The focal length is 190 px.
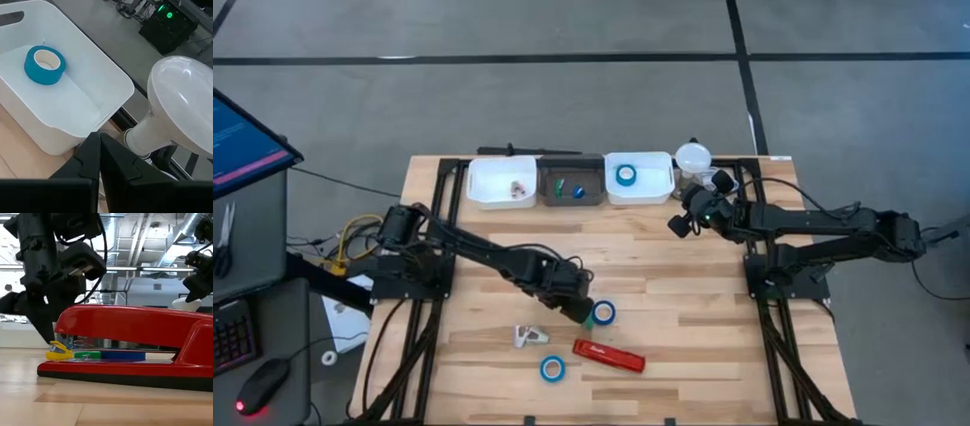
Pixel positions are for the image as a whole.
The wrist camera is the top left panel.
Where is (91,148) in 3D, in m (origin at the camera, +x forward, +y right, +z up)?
(0.082, -0.007, -0.018)

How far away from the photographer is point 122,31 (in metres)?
2.433

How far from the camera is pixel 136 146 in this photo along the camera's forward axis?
210 mm

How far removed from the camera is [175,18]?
2368 millimetres

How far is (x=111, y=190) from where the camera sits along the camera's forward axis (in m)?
0.080

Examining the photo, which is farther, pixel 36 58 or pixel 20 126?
pixel 36 58

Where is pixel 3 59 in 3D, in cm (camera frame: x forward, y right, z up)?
(28.0, -15.9, 7.3)

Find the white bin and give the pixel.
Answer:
(70, 133)

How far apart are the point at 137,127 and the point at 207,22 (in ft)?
8.747

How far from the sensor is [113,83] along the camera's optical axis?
28.7 centimetres

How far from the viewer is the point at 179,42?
100.48 inches

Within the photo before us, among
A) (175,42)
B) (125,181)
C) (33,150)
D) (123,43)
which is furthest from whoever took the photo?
(175,42)

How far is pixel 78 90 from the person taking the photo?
0.324 m

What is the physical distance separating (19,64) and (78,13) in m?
2.130

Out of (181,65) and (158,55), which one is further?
(158,55)

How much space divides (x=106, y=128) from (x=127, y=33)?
7.772 feet

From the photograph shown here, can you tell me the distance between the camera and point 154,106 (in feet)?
0.494

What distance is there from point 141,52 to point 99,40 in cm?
58.3
